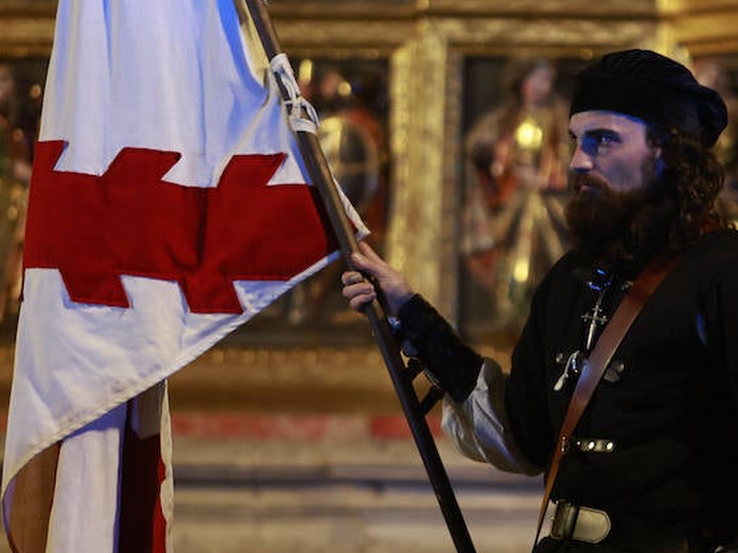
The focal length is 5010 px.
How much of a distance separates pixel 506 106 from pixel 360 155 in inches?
20.7

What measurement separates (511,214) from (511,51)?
1.83ft

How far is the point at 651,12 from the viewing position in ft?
52.7

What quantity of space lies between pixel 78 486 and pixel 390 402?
21.5ft

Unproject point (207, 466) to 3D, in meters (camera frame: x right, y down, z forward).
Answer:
(-0.51, 0.60, 15.83)

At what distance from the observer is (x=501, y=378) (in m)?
8.83

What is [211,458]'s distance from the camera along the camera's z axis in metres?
15.8

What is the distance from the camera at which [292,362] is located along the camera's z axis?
16356mm

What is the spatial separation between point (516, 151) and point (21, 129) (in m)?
1.79

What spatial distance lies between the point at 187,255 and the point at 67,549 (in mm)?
611

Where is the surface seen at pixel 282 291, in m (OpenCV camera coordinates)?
(-0.16, 0.03, 9.52)

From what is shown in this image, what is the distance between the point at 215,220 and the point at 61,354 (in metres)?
0.39

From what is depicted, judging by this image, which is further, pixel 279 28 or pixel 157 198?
pixel 279 28

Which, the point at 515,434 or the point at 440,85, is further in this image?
the point at 440,85

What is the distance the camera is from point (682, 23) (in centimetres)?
1601

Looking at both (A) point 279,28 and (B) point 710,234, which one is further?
(A) point 279,28

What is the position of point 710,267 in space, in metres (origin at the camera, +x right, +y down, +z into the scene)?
(0.57, -0.02, 8.28)

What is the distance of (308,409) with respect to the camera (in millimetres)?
16104

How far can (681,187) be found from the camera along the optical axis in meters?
8.39

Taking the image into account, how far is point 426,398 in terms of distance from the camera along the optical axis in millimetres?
8977

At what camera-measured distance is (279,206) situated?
946 centimetres
